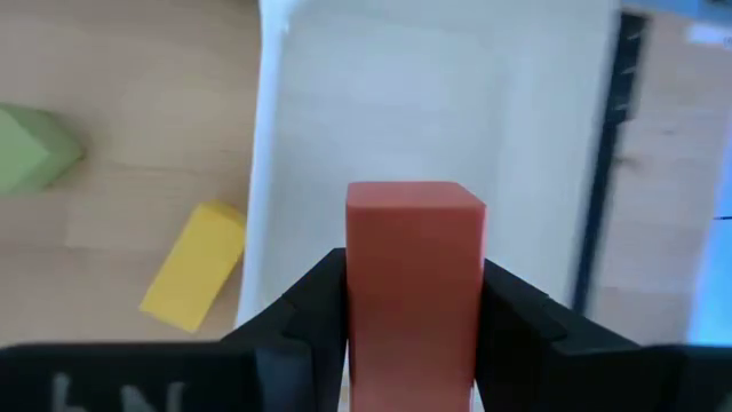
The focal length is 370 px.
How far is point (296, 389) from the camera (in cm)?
5.3
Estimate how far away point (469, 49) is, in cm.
23.2
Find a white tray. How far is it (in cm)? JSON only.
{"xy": [435, 104], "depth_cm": 23.1}
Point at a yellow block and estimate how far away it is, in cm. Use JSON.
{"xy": [196, 266], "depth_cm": 18.3}
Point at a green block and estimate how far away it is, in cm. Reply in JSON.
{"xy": [34, 150], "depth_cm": 17.0}
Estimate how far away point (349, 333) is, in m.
0.09
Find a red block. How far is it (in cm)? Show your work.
Location: (414, 287)
Opposite edges: (348, 296), (480, 296)
Apparent size = 480 - 348 = 132 px
Physical size ≈ 2.9 cm
Depth = focal length · physical size / apparent size = 370 · 2.9 / 132 = 8.1 cm
